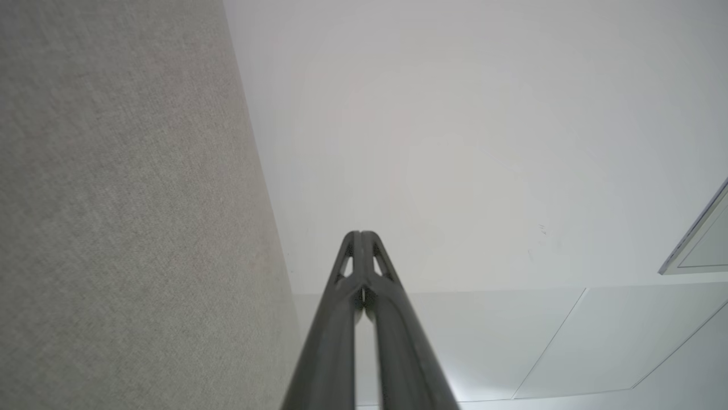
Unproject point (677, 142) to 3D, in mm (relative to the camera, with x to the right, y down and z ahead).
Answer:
(598, -99, 502)

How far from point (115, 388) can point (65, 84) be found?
0.557 ft

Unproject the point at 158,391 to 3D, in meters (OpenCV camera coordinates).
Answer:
(-0.142, 0.137, 0.186)

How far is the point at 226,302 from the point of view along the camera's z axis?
276 millimetres

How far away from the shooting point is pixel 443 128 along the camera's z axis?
0.54 m

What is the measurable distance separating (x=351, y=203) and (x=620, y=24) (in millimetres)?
563

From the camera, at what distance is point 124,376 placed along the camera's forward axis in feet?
0.53

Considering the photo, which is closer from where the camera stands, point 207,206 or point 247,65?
point 207,206

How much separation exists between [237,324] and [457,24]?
0.52 metres

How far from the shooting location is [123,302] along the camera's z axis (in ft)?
0.53

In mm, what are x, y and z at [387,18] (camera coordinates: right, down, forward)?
(40, -285, 449)

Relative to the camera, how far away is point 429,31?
0.45m

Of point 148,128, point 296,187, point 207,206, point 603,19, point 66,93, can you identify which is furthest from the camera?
point 296,187

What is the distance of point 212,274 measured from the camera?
0.25 meters

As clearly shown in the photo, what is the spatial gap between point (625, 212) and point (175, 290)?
0.82 m

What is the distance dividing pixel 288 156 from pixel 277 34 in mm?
232

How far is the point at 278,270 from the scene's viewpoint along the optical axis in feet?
1.52

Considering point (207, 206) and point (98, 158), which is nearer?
point (98, 158)

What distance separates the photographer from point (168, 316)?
0.20 m

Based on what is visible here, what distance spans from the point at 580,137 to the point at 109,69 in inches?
25.91

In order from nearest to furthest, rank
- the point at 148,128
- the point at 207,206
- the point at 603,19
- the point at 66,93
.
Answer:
the point at 66,93
the point at 148,128
the point at 207,206
the point at 603,19

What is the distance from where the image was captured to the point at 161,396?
0.621 feet
